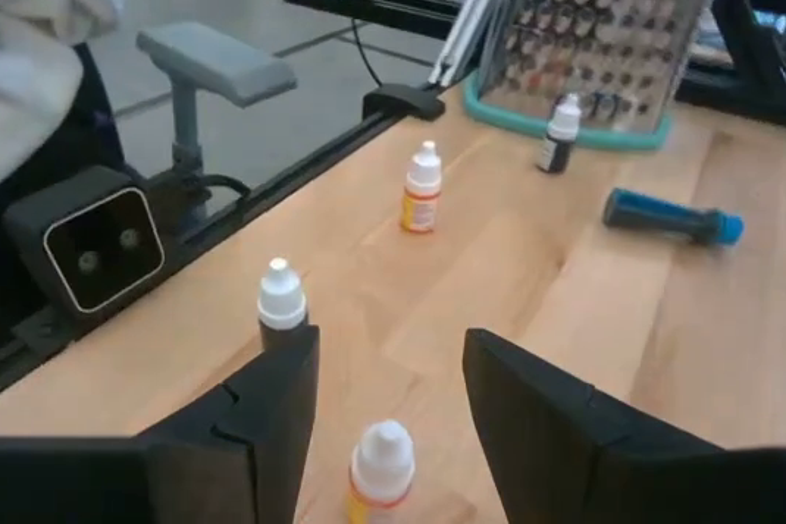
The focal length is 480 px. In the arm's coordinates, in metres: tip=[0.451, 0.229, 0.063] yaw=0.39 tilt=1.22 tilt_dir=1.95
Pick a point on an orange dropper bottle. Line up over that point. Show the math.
Orange dropper bottle: pixel (382, 468)
Where the gripper would land: (392, 408)
Offset right in the image ≈ -0.003 m
Offset up in the image ≈ -0.013 m
Image right, in the arm's axes = (cos(yaw), sin(yaw)) = (cos(0.39), sin(0.39)) = (0.925, 0.380)
Image up, in the arm's axes = (-sin(yaw), cos(yaw)) = (-0.380, 0.925)
Move = offset right × image right + offset up × image up = -0.003 × (0.925, 0.380) + (-0.013) × (-0.380, 0.925) = (0.002, -0.013) m
New position = tip + move = (0.451, 0.229) + (0.002, -0.013) = (0.453, 0.216) m
Length of the move = √(0.002² + (-0.013)²) = 0.013 m
Lined up before moving (within 0.02 m)? 0.013 < 0.02, so yes
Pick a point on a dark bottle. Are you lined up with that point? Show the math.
Dark bottle: pixel (279, 303)
Where the gripper would land: (392, 408)
Offset right in the image ≈ -0.037 m
Offset up in the image ≈ 0.048 m
Image right, in the arm's axes = (cos(yaw), sin(yaw)) = (cos(0.39), sin(0.39)) = (0.925, 0.380)
Image up, in the arm's axes = (-sin(yaw), cos(yaw)) = (-0.380, 0.925)
Move = offset right × image right + offset up × image up = -0.037 × (0.925, 0.380) + 0.048 × (-0.380, 0.925) = (-0.052, 0.030) m
New position = tip + move = (0.451, 0.229) + (-0.052, 0.030) = (0.399, 0.259) m
Length of the move = √((-0.052)² + 0.030²) = 0.060 m
Lined up (within 0.02 m)? 0.060 ≥ 0.02, so no
